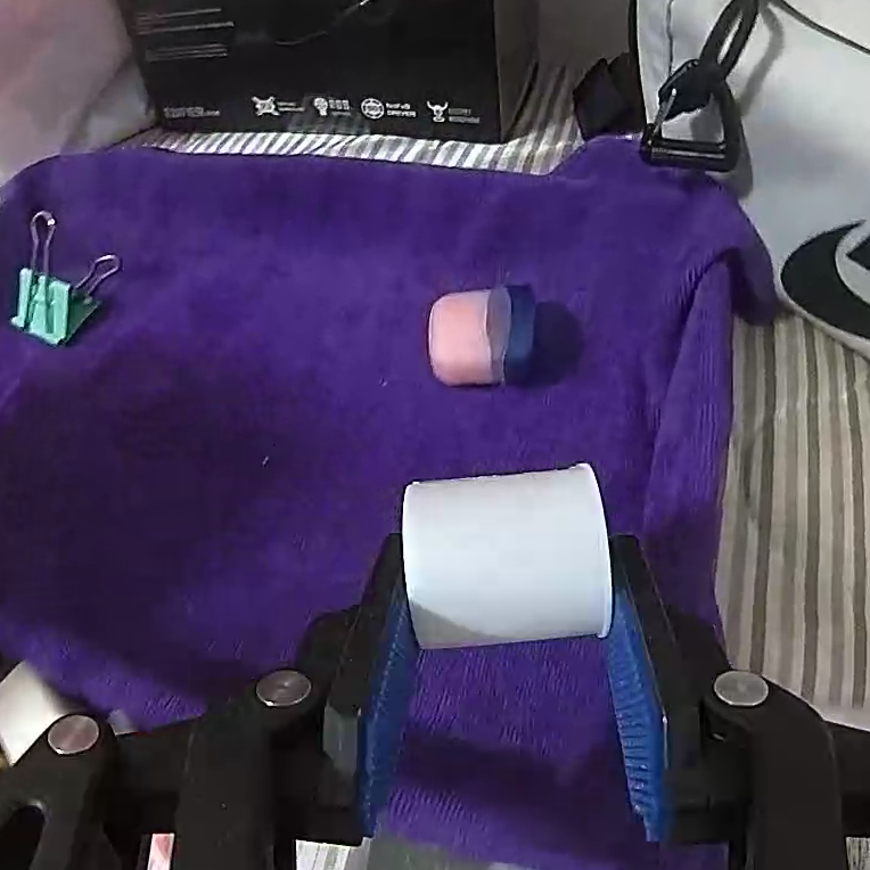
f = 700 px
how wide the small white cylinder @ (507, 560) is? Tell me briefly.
About 1.2 inches, judging by the image.
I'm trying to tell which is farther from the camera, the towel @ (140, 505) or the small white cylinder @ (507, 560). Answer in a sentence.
The towel is the more distant one.
